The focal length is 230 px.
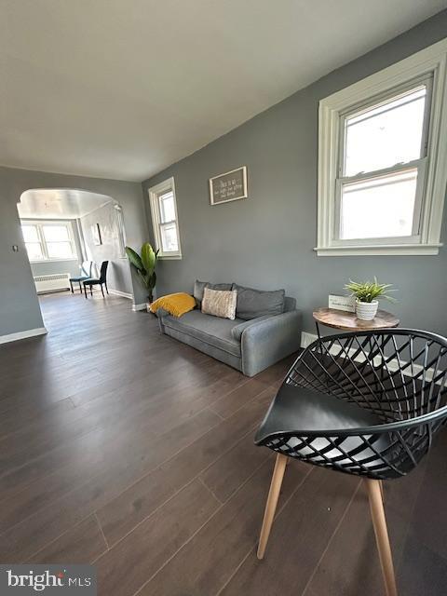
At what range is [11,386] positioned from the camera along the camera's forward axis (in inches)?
89.0

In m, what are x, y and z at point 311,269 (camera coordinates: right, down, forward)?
(0.92, -0.30, 2.43)

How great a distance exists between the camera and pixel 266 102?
92.5 inches

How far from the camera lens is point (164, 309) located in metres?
3.21

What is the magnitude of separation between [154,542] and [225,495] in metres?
0.35

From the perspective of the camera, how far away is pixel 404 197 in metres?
1.84

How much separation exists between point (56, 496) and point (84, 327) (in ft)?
10.5

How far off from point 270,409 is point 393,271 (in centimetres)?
166

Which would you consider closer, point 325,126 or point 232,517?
point 232,517

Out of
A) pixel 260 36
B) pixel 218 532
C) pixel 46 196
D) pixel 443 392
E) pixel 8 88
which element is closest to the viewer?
pixel 443 392

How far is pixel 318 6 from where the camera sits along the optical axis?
140cm

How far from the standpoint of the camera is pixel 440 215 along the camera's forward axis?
1.66 metres

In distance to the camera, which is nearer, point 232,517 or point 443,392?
point 443,392

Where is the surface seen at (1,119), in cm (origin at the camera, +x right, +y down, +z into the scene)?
(-216, -174, 226)

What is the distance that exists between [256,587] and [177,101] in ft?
10.8

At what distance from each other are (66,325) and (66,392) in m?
2.49

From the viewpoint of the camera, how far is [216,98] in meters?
2.22

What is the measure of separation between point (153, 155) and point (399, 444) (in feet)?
13.3

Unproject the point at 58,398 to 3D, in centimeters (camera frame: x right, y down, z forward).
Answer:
(-144, 87, 202)

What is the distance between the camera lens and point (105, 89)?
198 cm

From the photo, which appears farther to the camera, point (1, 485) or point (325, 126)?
point (325, 126)

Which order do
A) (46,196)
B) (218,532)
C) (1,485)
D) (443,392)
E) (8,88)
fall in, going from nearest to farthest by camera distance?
(443,392), (218,532), (1,485), (8,88), (46,196)

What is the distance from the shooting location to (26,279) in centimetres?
360
